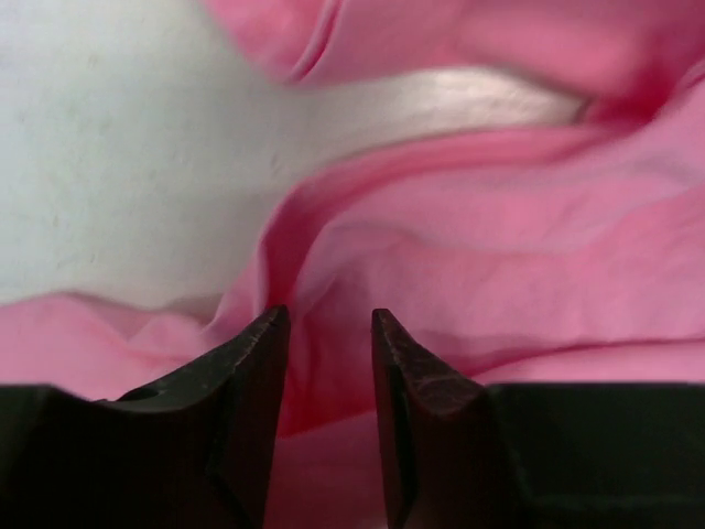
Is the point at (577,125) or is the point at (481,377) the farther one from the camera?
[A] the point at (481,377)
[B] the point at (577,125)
A
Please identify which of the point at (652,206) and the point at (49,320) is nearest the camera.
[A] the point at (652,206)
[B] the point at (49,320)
A
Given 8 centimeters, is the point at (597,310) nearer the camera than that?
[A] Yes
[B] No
B
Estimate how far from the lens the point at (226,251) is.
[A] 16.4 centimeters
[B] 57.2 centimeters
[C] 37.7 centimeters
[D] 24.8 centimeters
A
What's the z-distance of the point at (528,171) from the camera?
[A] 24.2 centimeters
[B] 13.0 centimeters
B
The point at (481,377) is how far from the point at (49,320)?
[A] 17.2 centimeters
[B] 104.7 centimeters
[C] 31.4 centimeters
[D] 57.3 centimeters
A
